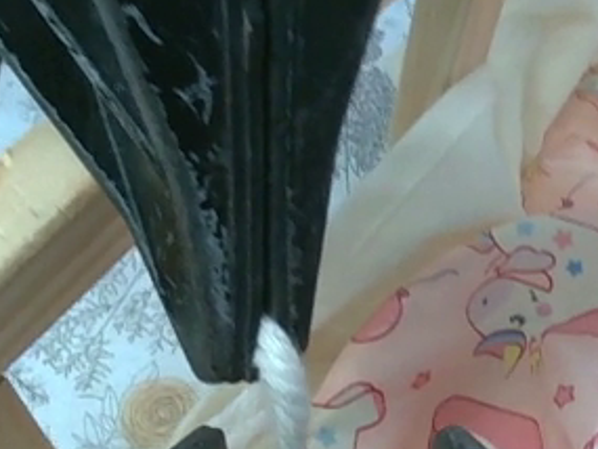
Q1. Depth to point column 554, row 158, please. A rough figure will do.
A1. Approximately 345 mm

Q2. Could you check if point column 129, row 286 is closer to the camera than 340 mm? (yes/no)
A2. No

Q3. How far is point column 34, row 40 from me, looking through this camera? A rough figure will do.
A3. Approximately 137 mm

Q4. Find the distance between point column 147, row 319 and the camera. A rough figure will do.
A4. Approximately 464 mm

